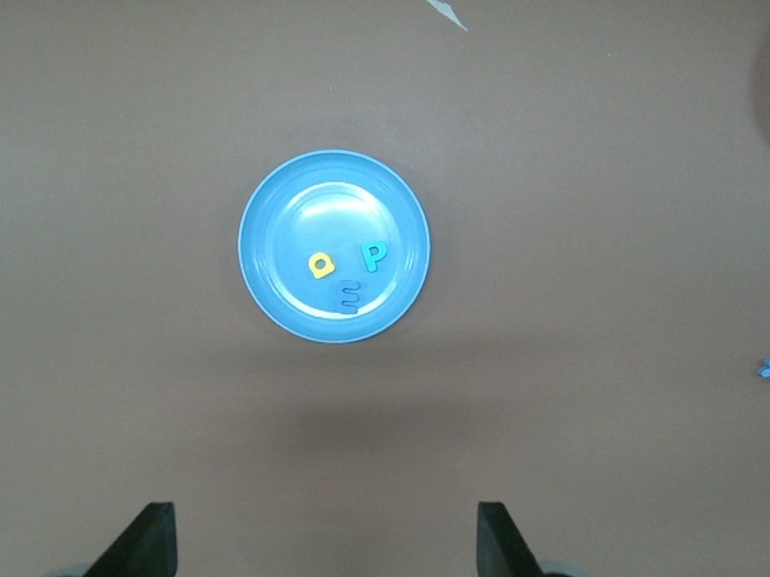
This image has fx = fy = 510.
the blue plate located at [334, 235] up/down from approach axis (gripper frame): up 4.6 in
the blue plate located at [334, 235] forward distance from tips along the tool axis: 15.3 in
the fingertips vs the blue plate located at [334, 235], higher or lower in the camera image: lower
